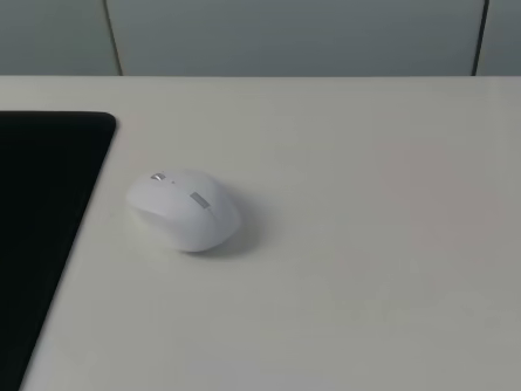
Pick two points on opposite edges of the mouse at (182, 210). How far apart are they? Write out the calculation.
Physical size ≈ 6.0 cm
Edge pixels: (157, 236), (214, 179)
Apparent size = √((214 − 157)² + (236 − 179)²) = 81 px
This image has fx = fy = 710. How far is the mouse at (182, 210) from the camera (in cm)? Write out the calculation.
Depth = focal length × physical size / apparent size = 710 × 6.0 / 81 = 52.6 cm
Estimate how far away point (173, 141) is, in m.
0.593
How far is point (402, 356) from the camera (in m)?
0.450
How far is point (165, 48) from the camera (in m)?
0.739
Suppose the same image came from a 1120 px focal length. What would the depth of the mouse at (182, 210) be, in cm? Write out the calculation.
Depth = focal length × physical size / apparent size = 1120 × 6.0 / 81 = 83.0 cm
